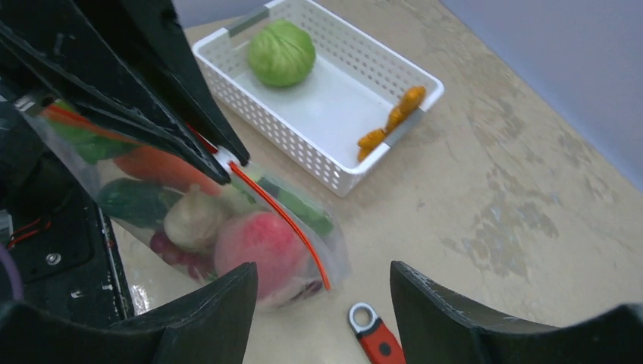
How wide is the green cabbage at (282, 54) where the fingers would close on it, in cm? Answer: Best guess: 9.7 centimetres.
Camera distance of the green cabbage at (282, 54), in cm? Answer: Its depth is about 46.1 centimetres.
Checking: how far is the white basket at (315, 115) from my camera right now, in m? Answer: About 0.510 metres.
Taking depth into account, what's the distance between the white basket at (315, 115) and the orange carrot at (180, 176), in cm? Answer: Around 30.5 centimetres, point to point.
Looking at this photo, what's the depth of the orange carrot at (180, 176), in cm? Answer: The depth is 23.7 centimetres.
